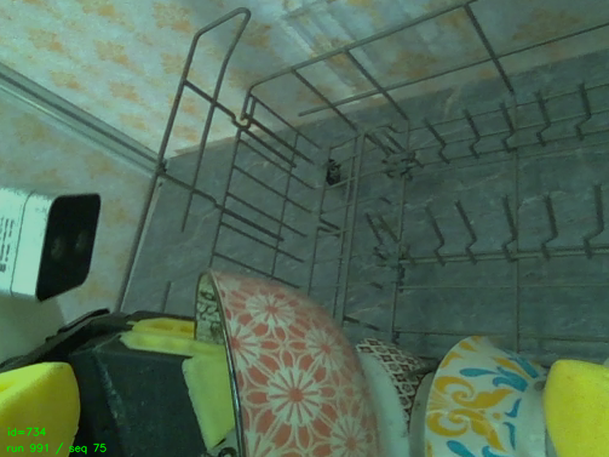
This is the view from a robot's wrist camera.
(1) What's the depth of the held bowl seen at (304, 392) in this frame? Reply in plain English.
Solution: I'd estimate 0.162 meters.
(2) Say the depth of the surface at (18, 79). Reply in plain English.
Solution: The camera is 0.734 meters from the surface at (18, 79).
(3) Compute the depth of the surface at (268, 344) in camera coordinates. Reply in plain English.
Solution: Looks like 0.166 meters.
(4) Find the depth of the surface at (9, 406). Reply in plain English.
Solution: Close to 0.075 meters.
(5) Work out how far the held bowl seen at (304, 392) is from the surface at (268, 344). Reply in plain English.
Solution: Straight line: 0.020 meters.
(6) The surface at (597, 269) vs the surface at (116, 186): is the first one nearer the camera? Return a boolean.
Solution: true
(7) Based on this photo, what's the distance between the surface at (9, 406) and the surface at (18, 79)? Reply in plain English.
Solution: Close to 0.818 meters.
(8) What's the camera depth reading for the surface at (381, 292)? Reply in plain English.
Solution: Around 0.493 meters.
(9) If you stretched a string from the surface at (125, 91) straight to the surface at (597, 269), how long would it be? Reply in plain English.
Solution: About 0.662 meters apart.
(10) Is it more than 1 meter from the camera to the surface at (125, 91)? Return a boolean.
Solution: false
